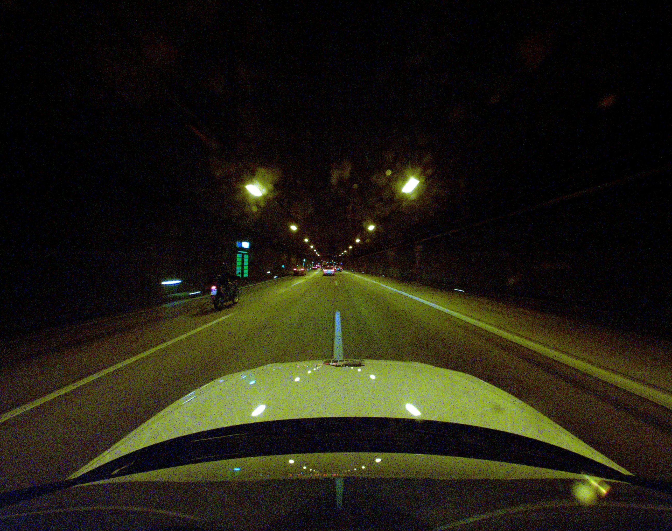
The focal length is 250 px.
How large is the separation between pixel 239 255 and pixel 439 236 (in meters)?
17.3

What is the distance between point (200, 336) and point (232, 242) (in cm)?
1678

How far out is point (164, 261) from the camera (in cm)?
1263

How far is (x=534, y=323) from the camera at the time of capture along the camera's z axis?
6129 millimetres

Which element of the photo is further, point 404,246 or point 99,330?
point 404,246

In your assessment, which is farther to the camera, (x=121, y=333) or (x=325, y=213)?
(x=325, y=213)

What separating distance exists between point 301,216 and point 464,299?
481 inches

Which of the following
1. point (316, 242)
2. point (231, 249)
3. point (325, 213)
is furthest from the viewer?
point (316, 242)

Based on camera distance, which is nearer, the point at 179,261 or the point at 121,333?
the point at 121,333

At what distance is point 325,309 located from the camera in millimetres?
8710

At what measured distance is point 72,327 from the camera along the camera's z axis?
22.2 feet

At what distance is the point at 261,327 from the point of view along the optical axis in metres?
6.27

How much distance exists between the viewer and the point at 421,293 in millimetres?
13021

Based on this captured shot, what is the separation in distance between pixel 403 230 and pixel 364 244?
1627 centimetres

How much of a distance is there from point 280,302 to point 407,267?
1826cm

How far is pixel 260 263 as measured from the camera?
95.7ft

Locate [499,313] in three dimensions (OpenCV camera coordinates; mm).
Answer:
(4727, 1459, 7468)

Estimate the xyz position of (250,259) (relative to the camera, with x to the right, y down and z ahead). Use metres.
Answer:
(-9.17, -0.42, 25.45)

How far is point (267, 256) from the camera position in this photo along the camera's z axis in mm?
32104

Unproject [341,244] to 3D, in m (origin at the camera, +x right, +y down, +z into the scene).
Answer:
(0.08, -3.18, 40.82)

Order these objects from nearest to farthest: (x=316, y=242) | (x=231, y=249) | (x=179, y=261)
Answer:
(x=179, y=261)
(x=231, y=249)
(x=316, y=242)

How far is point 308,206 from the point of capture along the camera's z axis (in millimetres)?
15112

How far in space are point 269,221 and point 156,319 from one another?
13.7 meters
